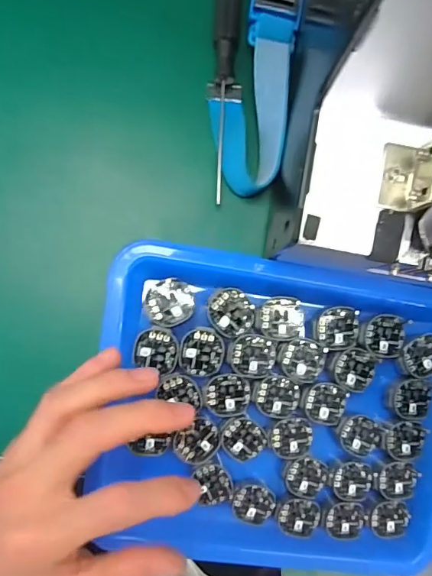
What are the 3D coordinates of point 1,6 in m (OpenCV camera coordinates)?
(-0.248, -0.310, 0.622)

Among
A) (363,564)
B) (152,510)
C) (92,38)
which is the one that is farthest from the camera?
(92,38)

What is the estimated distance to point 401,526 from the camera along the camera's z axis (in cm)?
24.3

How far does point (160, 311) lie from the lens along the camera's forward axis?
0.819 feet

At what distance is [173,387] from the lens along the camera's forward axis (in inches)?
9.67

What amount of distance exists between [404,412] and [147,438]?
0.157m

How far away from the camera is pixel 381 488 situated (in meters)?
0.244

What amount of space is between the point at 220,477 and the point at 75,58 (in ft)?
2.102

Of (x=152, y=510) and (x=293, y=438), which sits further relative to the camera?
(x=293, y=438)

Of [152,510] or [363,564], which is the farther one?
[363,564]

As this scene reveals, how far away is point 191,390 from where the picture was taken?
24.6 centimetres

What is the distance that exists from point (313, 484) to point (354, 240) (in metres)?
0.147

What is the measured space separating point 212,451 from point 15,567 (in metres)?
0.115

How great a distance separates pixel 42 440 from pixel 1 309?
1.654ft

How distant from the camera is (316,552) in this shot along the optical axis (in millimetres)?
238

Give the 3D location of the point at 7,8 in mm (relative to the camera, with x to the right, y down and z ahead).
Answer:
(-244, -311, 628)

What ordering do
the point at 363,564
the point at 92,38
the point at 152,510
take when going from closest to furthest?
the point at 152,510, the point at 363,564, the point at 92,38

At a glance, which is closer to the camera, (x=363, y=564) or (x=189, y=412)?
(x=189, y=412)

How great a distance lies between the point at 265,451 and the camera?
24.5 centimetres

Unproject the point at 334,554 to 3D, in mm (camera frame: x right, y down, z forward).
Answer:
(75, 167, 238)

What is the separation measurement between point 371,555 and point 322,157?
226mm

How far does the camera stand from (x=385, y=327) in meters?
0.258

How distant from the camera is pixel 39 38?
0.661 metres
